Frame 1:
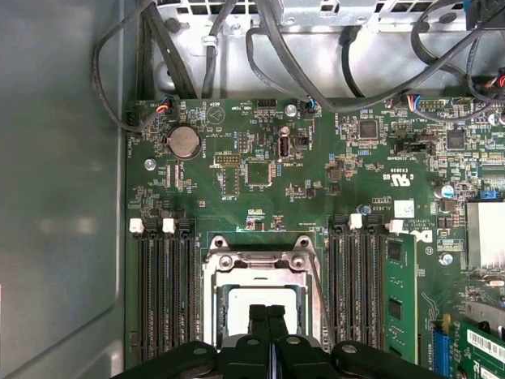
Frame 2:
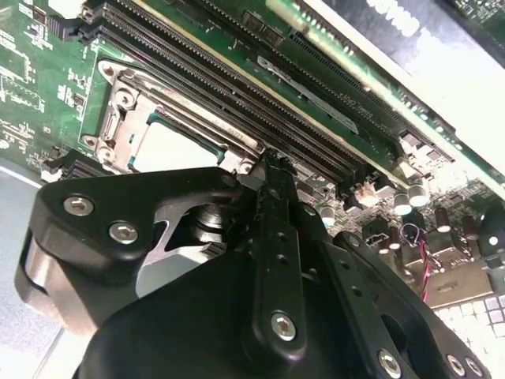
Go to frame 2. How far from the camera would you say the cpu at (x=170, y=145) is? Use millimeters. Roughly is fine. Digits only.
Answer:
162
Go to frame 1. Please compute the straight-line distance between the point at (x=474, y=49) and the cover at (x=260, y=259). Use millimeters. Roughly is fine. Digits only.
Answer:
192
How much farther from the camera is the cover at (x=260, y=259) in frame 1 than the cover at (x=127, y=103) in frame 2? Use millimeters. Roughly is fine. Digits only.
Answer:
56
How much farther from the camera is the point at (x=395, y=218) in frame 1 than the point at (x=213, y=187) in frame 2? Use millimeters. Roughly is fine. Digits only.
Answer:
103
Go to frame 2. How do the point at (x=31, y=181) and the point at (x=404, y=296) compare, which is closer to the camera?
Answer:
point at (x=404, y=296)
